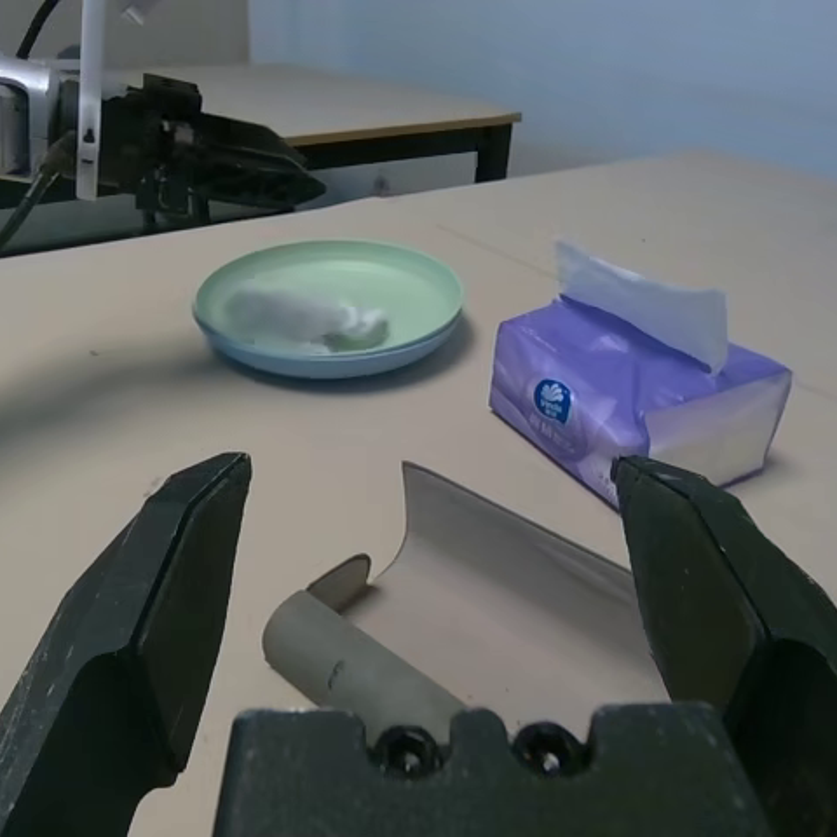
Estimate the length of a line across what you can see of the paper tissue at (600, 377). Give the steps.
True size ≈ 14.7 cm
Edges: (496, 344), (773, 432)
Size in pixels = √((773 − 496)² + (432 − 344)²) = 291 px
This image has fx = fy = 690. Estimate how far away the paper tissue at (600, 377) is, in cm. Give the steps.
Depth = focal length × true size / size in pixels = 690 × 14.7 / 291 = 34.9 cm
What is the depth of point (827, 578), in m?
0.298
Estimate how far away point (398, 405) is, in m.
0.414
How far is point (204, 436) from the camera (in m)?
0.380
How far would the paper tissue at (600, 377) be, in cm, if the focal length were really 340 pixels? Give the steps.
Depth = focal length × true size / size in pixels = 340 × 14.7 / 291 = 17.2 cm
